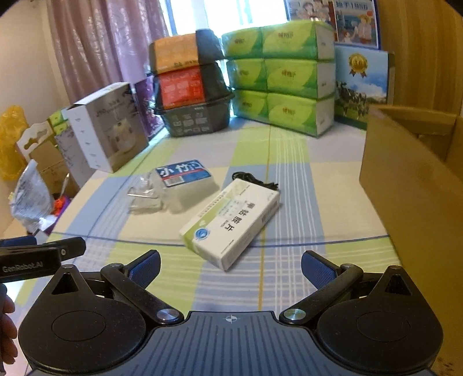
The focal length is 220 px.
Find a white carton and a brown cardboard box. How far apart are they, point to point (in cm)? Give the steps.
White carton: at (222, 230), depth ≈ 24.8 cm
Brown cardboard box: at (412, 165), depth ≈ 15.6 cm
Offset in the image plane ≈ 20.1 cm
Depth offset = 24.8 − 15.6 = 9.2 cm
Straight-line distance = √(offset in the image plane² + depth offset²) = √(20.1² + 9.2²) = 22.1 cm
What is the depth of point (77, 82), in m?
1.253
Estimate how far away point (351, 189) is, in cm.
29.7
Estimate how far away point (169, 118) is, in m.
0.493
